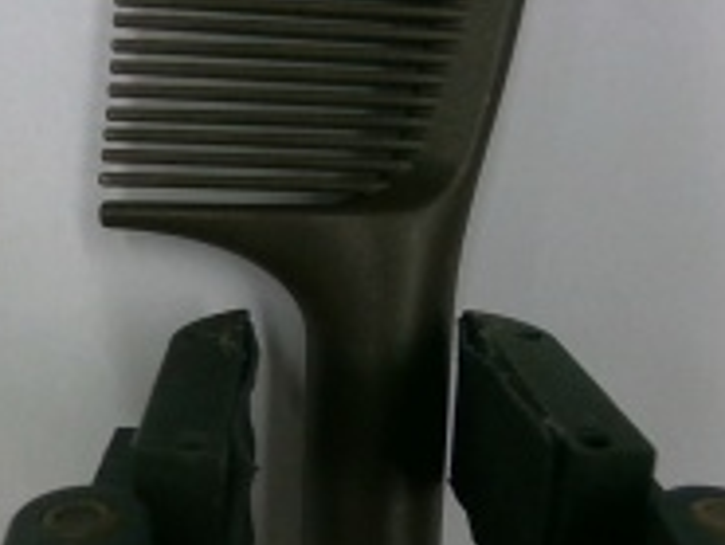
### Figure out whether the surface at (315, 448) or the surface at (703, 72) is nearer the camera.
surface at (315, 448)

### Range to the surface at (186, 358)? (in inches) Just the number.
3.3

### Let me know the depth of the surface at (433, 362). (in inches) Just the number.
3.6

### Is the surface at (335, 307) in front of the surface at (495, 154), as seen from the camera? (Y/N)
Y

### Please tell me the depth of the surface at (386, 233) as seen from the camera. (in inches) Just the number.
3.6

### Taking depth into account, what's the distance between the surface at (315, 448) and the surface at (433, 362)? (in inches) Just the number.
0.6

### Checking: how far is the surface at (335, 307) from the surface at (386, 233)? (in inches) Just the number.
0.4

